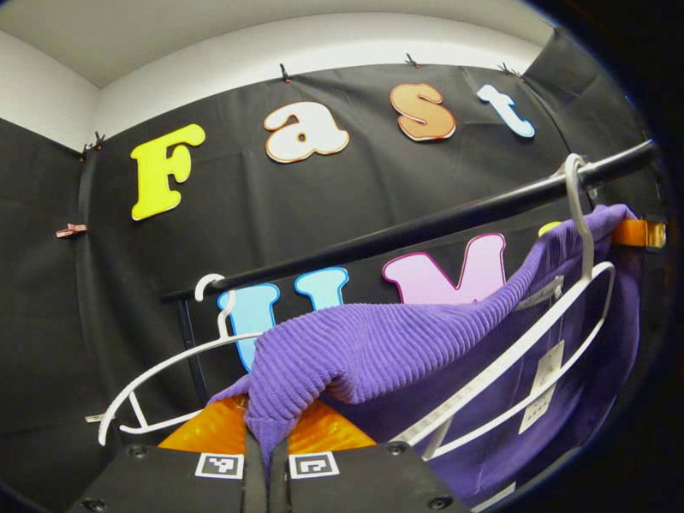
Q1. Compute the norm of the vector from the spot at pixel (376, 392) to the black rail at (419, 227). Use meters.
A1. 0.125 meters

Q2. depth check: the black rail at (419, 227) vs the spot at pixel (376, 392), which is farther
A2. the black rail at (419, 227)

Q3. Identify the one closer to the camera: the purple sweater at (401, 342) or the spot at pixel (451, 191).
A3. the purple sweater at (401, 342)

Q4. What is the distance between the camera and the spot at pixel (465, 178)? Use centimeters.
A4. 66.4 centimeters

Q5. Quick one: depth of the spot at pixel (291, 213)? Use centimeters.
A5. 63.2 centimeters

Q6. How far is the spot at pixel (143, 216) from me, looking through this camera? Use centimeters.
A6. 61.7 centimeters

